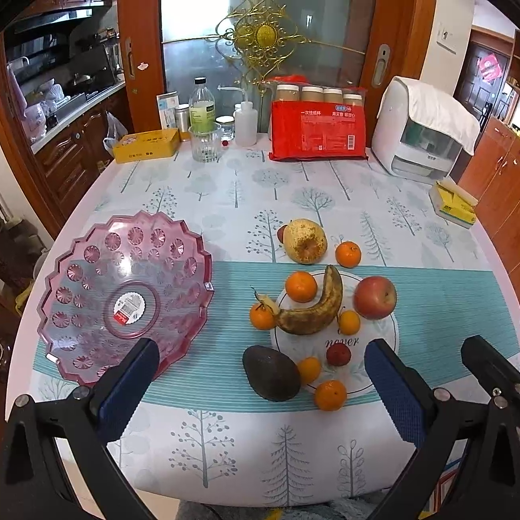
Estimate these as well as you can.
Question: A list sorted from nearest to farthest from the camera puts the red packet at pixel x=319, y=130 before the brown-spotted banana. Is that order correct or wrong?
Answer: wrong

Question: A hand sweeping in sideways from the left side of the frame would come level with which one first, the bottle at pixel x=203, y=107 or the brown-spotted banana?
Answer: the bottle

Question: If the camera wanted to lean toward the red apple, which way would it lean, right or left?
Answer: right

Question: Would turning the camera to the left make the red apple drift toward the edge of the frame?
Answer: yes

